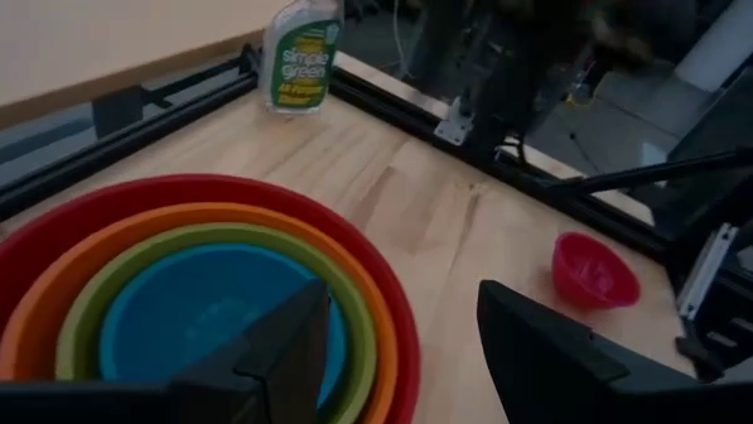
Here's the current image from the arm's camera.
**Question:** If I want the fingers aimed exactly at the orange bowl at column 25, row 353, how do I shift them without going forward?
**Answer:** Shift it 18.7 cm left and 7.3 cm down.

**Question:** Does the blue bowl at column 202, row 294 lie on the left-hand or right-hand side of the gripper?
**Answer:** Going by the photo, left.

**Question:** Would the orange bowl at column 25, row 353 remain out ahead of the end effector after it moves 10 cm forward?
**Answer:** no

**Question:** What is the forward (approach-axis) distance from the jaw tips to the blue bowl at column 202, row 294?
**Answer:** Approximately 17.7 cm.

